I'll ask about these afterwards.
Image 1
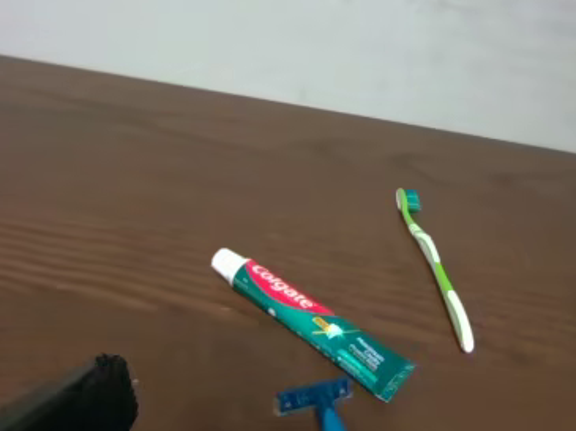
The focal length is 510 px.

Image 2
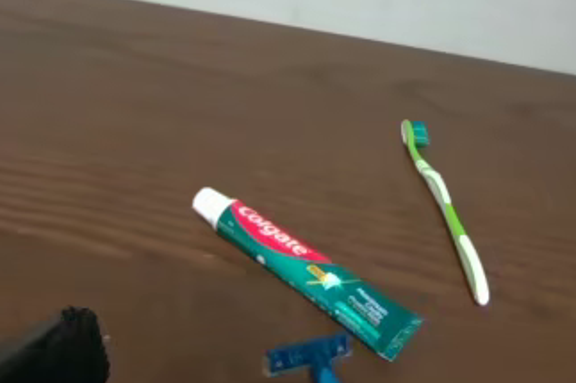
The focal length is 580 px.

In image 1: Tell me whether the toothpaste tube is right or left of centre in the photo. right
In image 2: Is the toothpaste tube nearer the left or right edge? right
